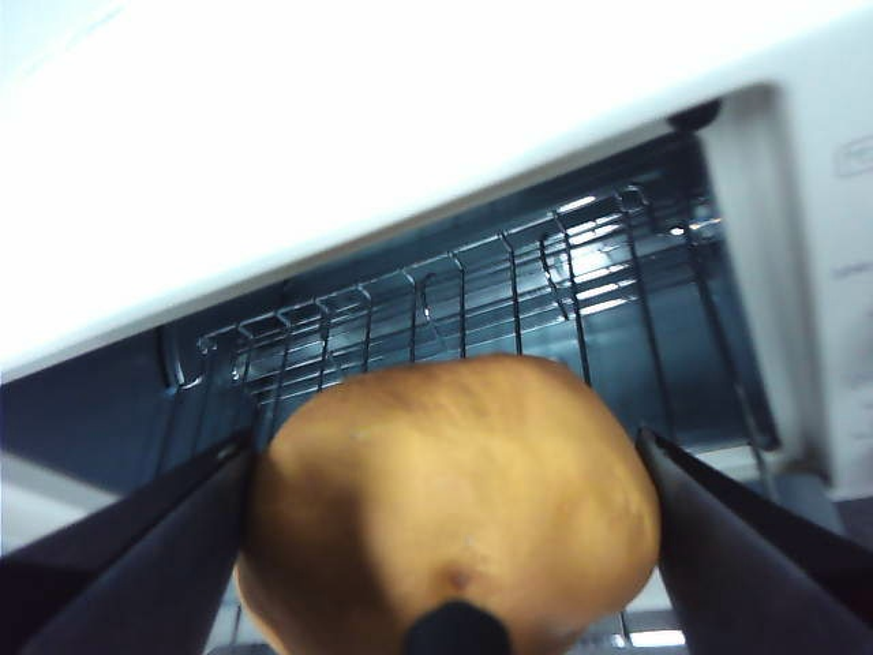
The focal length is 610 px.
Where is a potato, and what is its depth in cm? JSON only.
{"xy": [450, 505], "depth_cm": 9.7}
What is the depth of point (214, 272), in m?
0.114
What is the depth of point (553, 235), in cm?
29.4
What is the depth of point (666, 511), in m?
0.115
